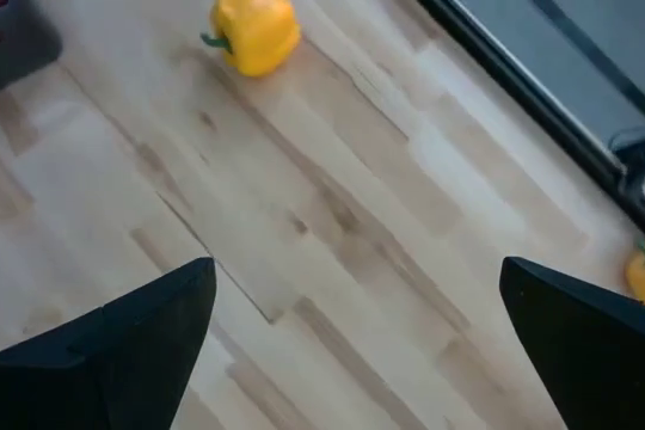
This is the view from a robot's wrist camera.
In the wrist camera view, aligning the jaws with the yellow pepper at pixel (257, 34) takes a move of 3.2 inches left and 3.4 inches up.
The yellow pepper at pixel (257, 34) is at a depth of 13.9 inches.
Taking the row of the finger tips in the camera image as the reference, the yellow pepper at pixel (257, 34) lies above it.
